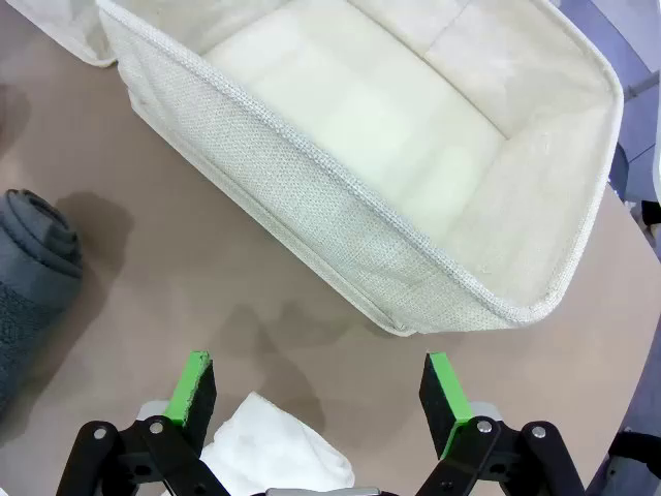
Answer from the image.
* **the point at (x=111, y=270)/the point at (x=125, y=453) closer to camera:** the point at (x=125, y=453)
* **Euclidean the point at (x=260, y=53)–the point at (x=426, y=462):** 0.34m
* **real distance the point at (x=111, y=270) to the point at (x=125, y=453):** 0.18m
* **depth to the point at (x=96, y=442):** 0.07m
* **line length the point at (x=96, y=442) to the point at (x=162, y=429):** 0.02m
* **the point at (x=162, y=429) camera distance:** 0.08m
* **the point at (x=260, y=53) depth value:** 0.25m
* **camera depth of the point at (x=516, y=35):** 0.22m
